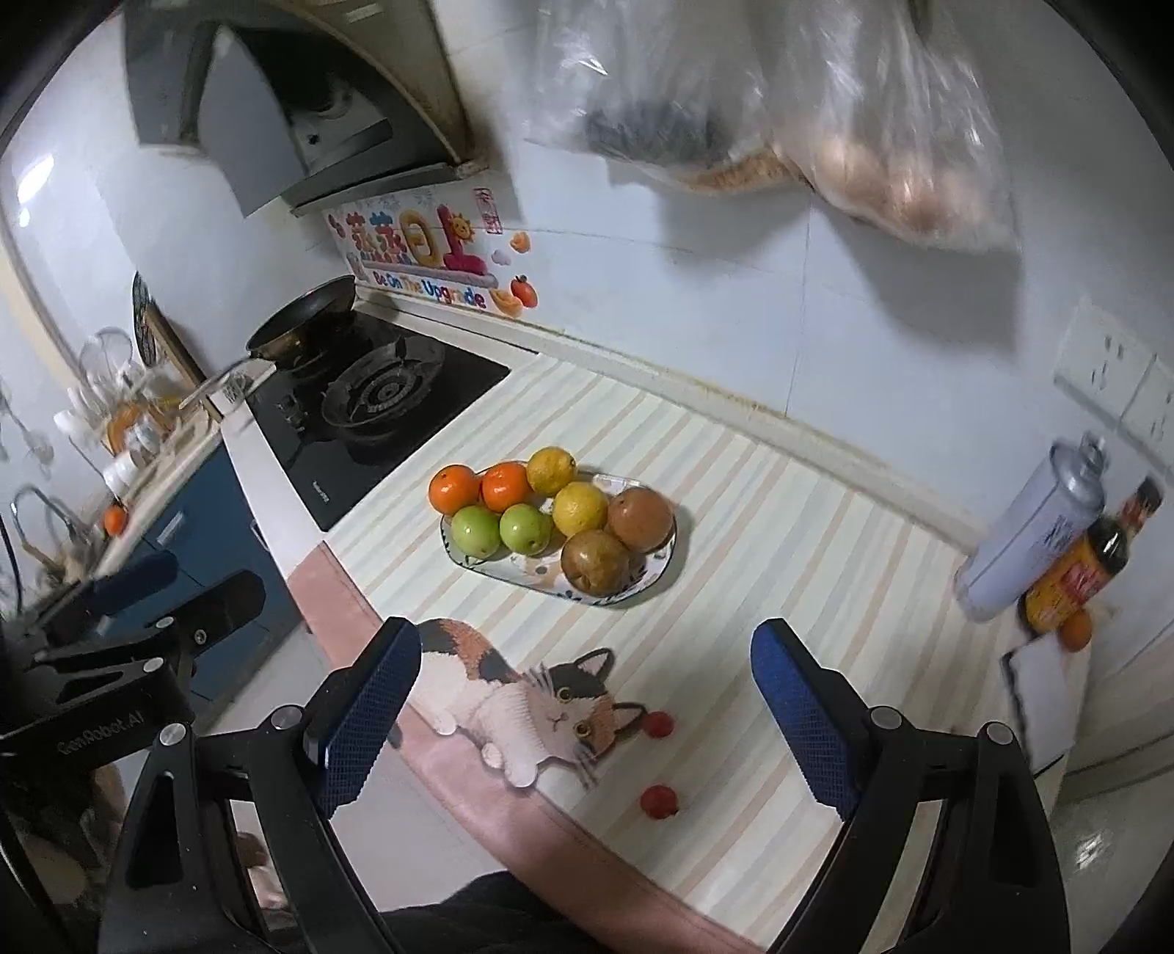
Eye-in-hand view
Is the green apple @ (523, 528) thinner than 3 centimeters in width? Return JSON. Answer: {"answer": false}
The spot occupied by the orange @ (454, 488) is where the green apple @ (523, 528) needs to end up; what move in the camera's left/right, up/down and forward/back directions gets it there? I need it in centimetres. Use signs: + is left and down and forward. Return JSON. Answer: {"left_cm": 8.2, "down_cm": -4.2, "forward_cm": 2.5}
